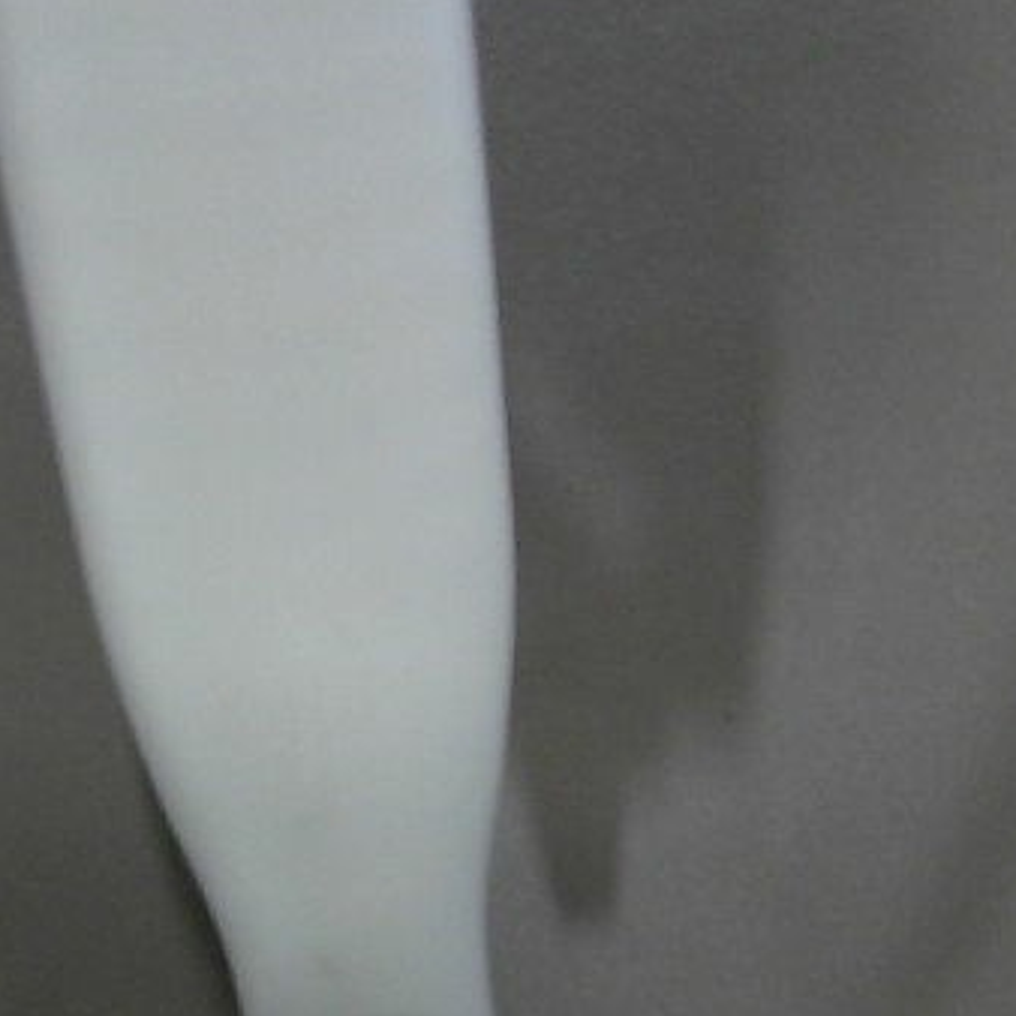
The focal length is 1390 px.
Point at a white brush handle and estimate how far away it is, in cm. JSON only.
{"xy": [217, 7], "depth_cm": 12.7}
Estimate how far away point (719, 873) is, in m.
0.20
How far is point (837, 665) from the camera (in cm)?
19.0
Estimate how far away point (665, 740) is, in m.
0.19
